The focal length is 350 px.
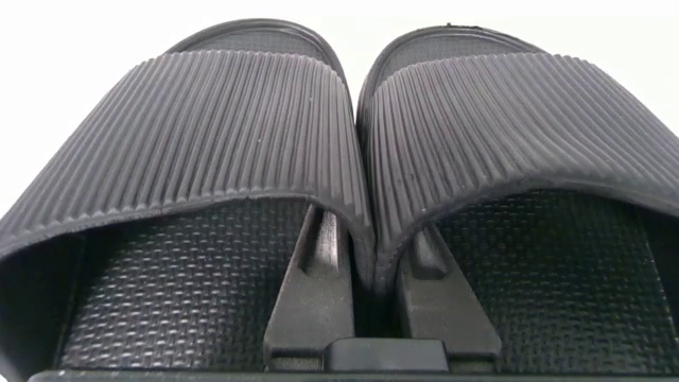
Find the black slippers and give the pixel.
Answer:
(244, 126)

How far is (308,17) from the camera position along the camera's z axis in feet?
0.737

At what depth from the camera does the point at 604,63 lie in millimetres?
229

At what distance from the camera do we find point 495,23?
218 mm

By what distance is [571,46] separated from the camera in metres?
0.223
